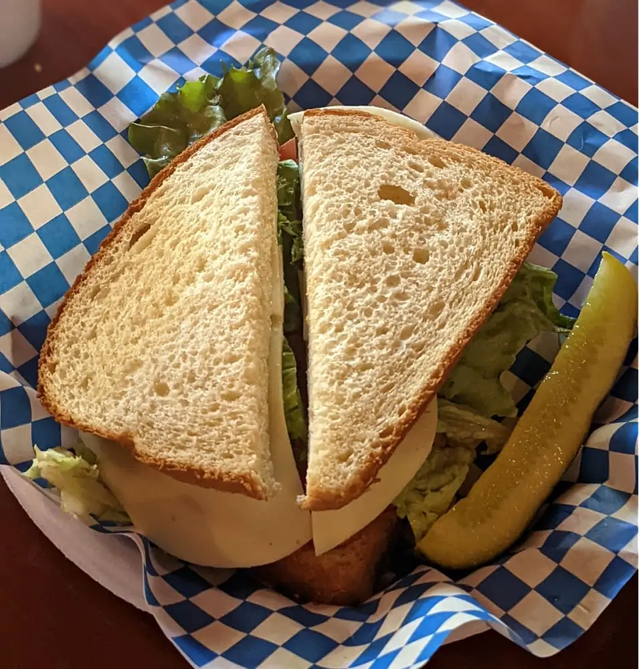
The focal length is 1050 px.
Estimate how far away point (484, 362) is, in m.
0.29
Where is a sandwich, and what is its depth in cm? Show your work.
Position in the image: (292, 349)
Edges: (132, 522), (469, 148)
Apparent size = sqrt((469 - 132)**2 + (522 - 148)**2) = 503 px
True size ~ 13.3 cm
Depth = focal length * true size / apparent size = 1050 * 13.3 / 503 = 27.8 cm
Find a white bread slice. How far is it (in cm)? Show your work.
Position in the image: (397, 279)
Edges: (337, 506), (434, 142)
Apparent size = sqrt((434 - 337)**2 + (506 - 142)**2) = 377 px
True size ~ 10.1 cm
Depth = focal length * true size / apparent size = 1050 * 10.1 / 377 = 28.1 cm
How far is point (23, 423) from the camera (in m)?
0.28
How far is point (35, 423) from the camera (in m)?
0.28
